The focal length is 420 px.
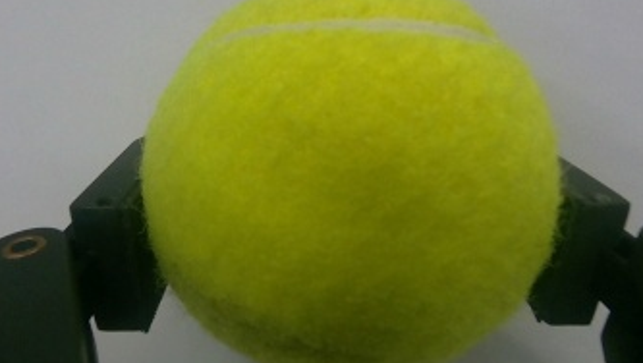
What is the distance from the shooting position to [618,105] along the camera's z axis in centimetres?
13.4

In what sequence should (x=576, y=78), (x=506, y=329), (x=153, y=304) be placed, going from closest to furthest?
1. (x=153, y=304)
2. (x=506, y=329)
3. (x=576, y=78)

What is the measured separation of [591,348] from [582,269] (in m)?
0.050

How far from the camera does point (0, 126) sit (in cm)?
14.2

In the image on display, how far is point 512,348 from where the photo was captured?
116mm

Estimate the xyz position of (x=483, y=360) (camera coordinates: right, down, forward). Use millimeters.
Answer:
(43, 47, 115)

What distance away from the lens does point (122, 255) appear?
0.073m

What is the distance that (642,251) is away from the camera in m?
0.071

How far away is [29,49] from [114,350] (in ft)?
0.384

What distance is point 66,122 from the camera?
14.1 cm

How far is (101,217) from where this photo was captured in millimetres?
70

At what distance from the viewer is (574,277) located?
8.1 cm

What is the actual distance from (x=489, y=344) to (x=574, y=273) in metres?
0.045

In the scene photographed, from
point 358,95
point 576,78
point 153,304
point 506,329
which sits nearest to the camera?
point 358,95

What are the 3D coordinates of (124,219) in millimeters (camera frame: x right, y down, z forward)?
(-34, 6, 71)

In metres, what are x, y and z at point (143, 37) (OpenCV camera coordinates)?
(-0.066, -0.054, 0.150)

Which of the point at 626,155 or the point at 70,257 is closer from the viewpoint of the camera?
the point at 70,257

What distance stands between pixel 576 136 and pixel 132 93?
147 millimetres

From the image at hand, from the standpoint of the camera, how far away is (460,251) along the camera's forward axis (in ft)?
0.201

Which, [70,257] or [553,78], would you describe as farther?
[553,78]

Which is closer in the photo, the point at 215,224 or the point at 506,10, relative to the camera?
the point at 215,224

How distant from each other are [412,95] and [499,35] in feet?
0.355

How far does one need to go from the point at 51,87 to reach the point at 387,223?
0.145m
